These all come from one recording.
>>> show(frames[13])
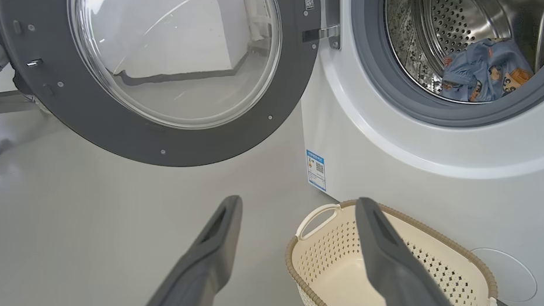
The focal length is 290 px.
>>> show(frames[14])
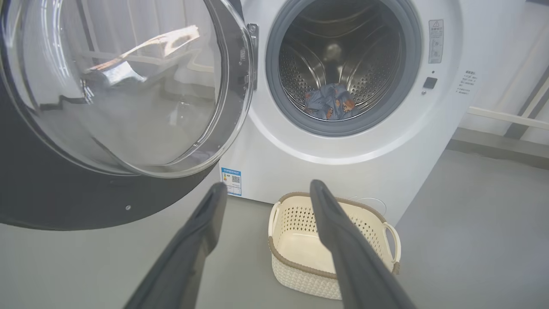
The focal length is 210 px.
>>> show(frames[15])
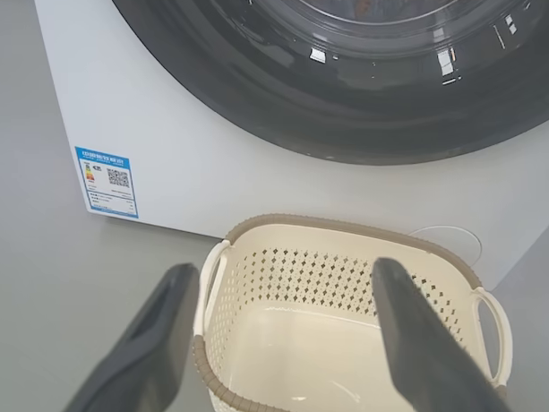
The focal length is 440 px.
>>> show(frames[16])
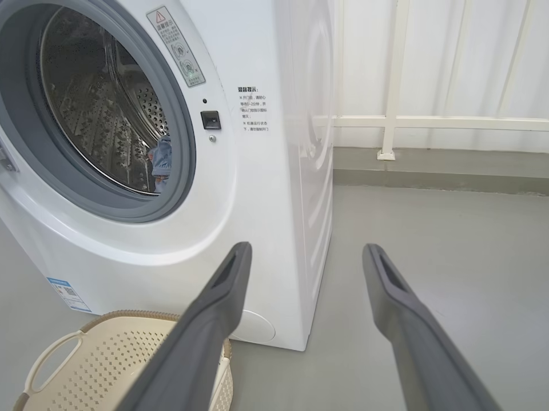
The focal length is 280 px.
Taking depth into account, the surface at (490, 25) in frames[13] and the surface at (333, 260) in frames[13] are 57.3 centimeters apart.
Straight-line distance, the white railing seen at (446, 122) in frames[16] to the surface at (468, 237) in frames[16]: 43.8 centimeters.
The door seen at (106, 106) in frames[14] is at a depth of 21.0 centimeters.
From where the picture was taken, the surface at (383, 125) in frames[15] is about 38.2 centimeters away.
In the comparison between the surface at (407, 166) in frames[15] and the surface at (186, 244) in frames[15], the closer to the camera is the surface at (407, 166) in frames[15].
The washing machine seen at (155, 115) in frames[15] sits 46.5 centimeters from the camera.
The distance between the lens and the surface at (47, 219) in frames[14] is 21.2 centimeters.
